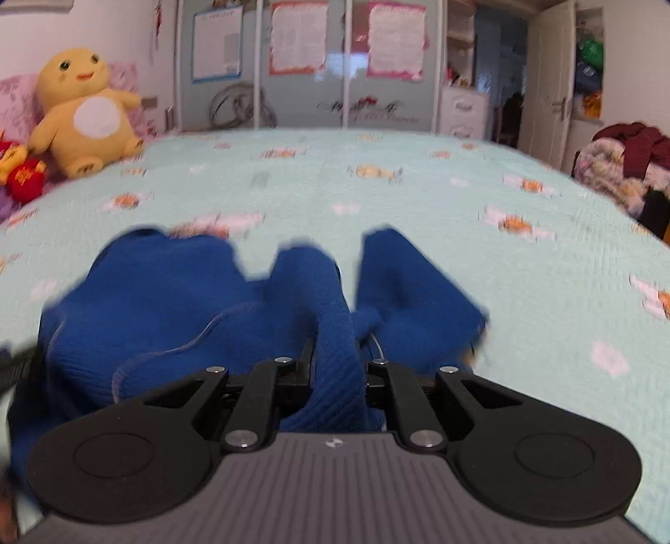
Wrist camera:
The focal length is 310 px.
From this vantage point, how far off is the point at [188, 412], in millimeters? 62 mm
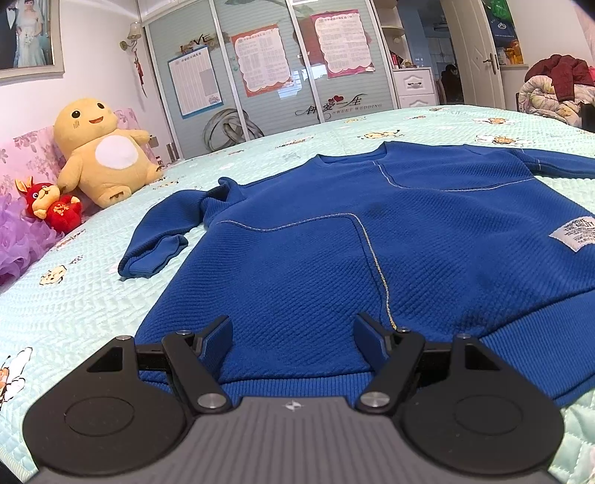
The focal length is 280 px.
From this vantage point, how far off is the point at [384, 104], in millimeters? 2083 mm
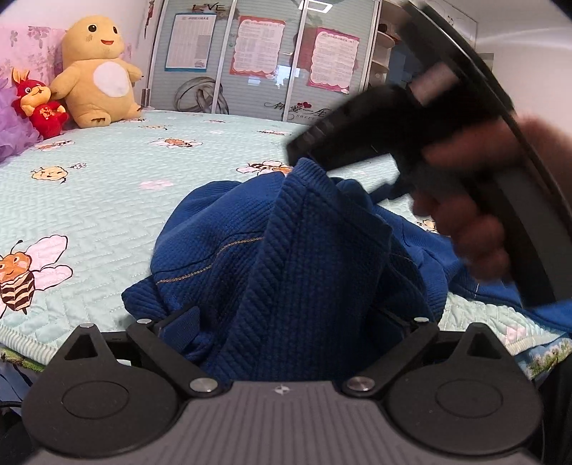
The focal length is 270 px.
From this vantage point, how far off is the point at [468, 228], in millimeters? 120 mm
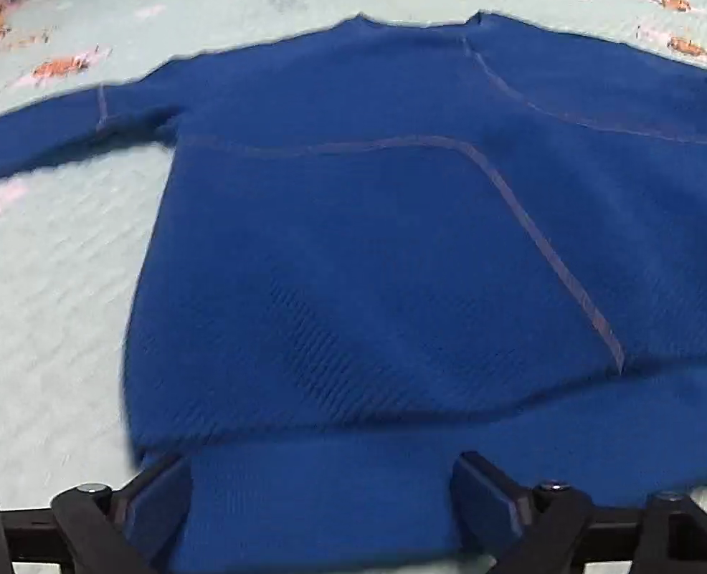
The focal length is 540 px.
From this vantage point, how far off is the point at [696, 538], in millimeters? 76 mm
